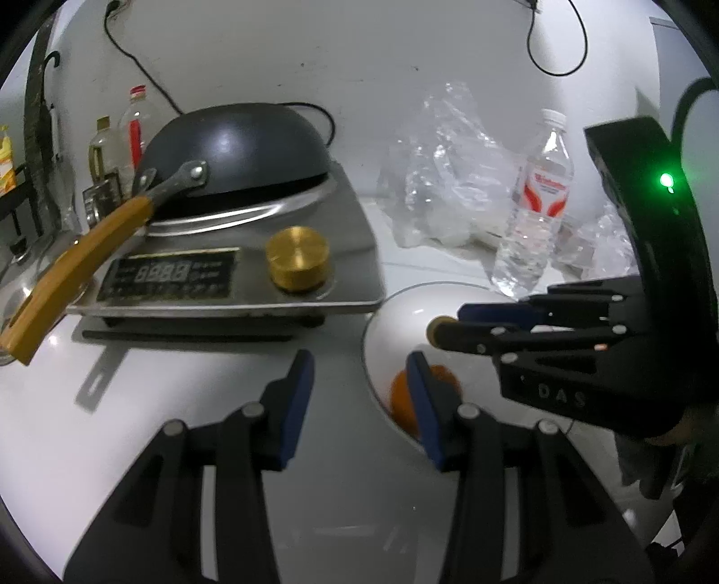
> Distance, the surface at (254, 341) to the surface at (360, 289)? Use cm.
10.8 centimeters
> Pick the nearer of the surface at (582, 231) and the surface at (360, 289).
The surface at (360, 289)
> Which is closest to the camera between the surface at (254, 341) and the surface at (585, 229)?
The surface at (254, 341)
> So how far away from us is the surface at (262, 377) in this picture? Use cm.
19.2 centimeters
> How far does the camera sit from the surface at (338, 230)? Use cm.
22.4 centimeters
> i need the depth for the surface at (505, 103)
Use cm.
45.3 centimeters
